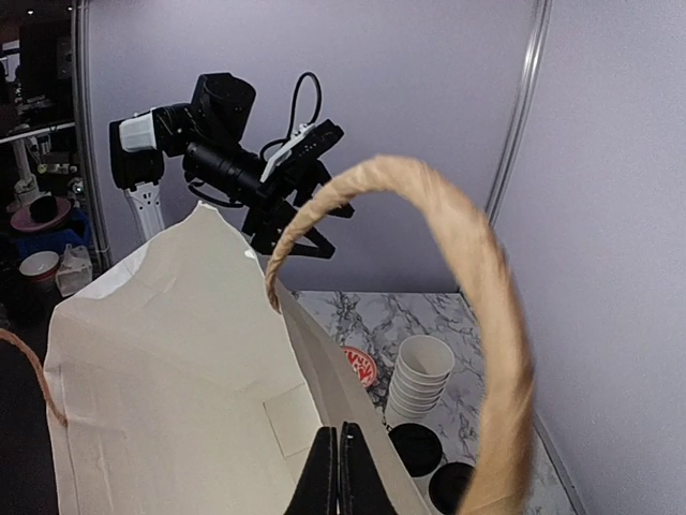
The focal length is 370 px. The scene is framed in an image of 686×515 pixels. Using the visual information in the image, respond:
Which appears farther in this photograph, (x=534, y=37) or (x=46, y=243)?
(x=46, y=243)

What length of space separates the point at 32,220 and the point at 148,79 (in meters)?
0.54

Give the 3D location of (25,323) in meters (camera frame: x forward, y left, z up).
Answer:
(0.652, 0.731, -0.162)

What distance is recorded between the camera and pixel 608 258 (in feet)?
1.79

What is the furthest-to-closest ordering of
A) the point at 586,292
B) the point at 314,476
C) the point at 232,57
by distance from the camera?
1. the point at 232,57
2. the point at 586,292
3. the point at 314,476

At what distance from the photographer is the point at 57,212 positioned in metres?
0.85

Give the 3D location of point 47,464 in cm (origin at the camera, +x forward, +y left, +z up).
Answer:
(42.5, 48.7, -35.5)

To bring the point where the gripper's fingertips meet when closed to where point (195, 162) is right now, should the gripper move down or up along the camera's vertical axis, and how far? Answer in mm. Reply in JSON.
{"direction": "up", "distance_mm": 157}

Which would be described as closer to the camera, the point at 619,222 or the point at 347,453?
the point at 347,453

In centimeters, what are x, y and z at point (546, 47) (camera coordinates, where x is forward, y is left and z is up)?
(69.1, -50.8, 49.6)

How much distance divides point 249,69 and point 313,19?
0.17 meters

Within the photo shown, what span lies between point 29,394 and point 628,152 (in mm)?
1217

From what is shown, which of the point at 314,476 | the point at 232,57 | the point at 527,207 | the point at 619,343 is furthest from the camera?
the point at 527,207

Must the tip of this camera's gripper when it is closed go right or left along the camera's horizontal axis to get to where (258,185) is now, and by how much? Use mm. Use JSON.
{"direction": "left", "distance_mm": 82}

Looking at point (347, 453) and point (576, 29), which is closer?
point (347, 453)

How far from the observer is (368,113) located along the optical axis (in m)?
0.79

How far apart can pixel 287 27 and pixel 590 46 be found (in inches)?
25.06

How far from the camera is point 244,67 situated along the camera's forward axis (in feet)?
2.30

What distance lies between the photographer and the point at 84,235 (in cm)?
88.5

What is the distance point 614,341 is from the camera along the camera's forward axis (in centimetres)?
50.9

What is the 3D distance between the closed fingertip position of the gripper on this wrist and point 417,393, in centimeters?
46.7

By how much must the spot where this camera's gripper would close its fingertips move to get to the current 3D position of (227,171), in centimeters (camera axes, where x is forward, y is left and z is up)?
(29.5, 11.8, 14.4)

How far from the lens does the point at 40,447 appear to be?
0.44 meters

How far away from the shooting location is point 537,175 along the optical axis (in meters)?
0.76

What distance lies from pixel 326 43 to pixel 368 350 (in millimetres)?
671

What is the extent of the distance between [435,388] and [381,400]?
0.20 metres

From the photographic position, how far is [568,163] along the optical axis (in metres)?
0.66
